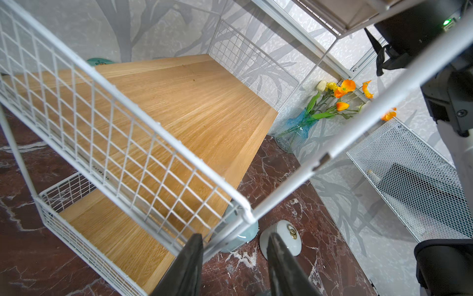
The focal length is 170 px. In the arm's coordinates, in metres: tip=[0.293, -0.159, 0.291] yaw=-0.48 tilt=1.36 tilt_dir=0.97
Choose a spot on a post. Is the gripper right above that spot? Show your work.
Post: at (281, 190)
Going straight down, the gripper lands at: (235, 241)
Offset right in the image ~ -0.009 m (measured parallel to the ground, though from here the point appears right of the landing spot)
Offset up in the image ~ -0.001 m
Image right, in the arm's axes = (cos(yaw), sin(yaw)) = (cos(-0.48), sin(-0.48)) = (0.887, -0.462)
Image up, in the arm's axes = (-sin(yaw), cos(yaw)) = (0.462, 0.887)
Move = offset right * image right + offset up * image up = -0.009 * (0.887, -0.462) + (-0.001) * (0.462, 0.887) = (-0.008, 0.003) m
New position = tip + move = (0.293, -0.159) + (-0.008, 0.003) = (0.285, -0.156) m
Length of the move = sqrt((-0.008)**2 + 0.003**2) = 0.009 m
Lined up (within 0.02 m)? 0.009 < 0.02, so yes
